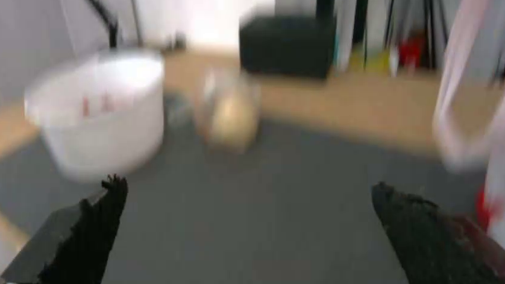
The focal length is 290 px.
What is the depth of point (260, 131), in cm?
54.2
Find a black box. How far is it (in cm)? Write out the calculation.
Location: (281, 44)
Edges: (239, 40), (333, 48)
Span in pixels = √((333 - 239)² + (48 - 40)²) = 94 px
True span ≈ 20.7 cm
Distance from the camera = focal length × true span / span in pixels = 290 × 20.7 / 94 = 63.9 cm
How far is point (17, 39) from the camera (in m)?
1.04
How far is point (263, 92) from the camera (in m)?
0.66
